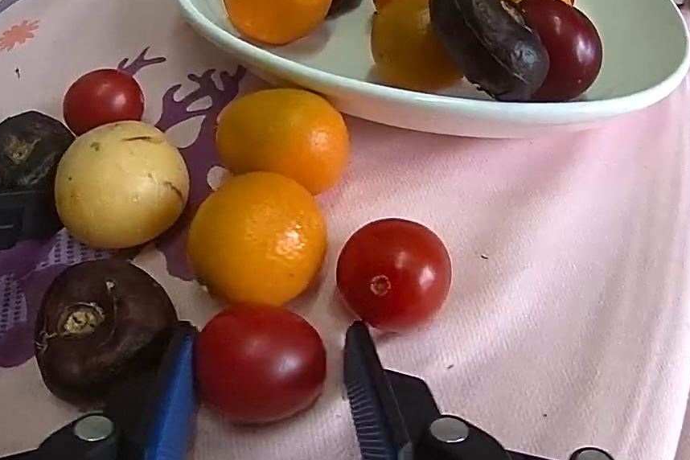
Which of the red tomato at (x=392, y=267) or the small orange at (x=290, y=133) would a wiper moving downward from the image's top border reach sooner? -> the small orange
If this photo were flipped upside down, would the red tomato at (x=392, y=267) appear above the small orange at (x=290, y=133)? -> yes
